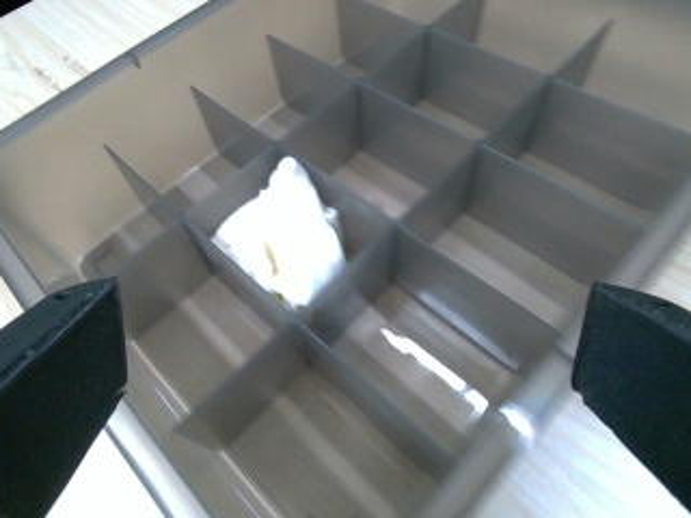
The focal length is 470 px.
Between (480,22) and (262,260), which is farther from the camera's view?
(480,22)

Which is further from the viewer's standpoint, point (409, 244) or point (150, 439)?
point (409, 244)

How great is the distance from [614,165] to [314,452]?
203 millimetres

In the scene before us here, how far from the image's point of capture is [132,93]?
232 mm

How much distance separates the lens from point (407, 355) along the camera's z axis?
219 mm

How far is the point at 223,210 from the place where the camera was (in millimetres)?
222

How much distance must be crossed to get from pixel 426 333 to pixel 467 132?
0.14m

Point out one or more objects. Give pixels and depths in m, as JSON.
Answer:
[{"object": "box wall", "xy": [39, 171], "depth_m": 0.214}]

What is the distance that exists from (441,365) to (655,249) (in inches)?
3.78

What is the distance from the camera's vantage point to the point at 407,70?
275 millimetres

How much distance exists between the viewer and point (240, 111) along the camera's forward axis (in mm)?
292

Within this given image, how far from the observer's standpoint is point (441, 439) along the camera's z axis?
19.9 cm

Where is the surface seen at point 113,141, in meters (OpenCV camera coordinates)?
(-0.123, -0.063, 0.238)

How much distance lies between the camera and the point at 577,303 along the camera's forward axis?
226mm

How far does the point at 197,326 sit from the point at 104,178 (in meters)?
0.10

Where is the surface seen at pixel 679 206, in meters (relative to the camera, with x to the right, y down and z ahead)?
(0.106, -0.017, 0.159)

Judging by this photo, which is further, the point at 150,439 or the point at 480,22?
the point at 480,22

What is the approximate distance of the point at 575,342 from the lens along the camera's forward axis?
13.6 centimetres
